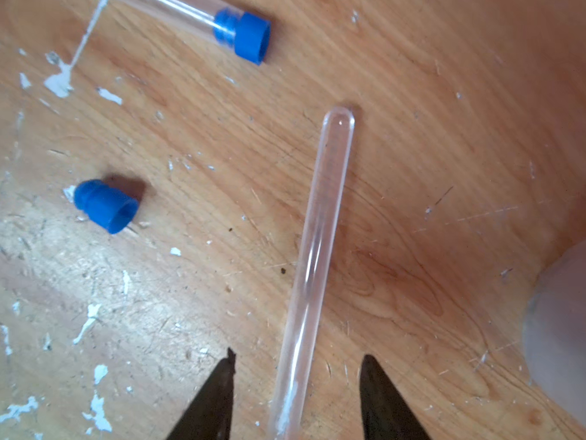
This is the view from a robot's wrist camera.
To make the bare tube at pixel <323, 224> bump the loose blue stopper at pixel <106, 204> by a sideways shove, should the shove go leftward or rightward, as the camera sees it?
leftward
Sliding the loose blue stopper at pixel <106, 204> away from the bare tube at pixel <323, 224>? Push it right or left, as the camera sees it?
left
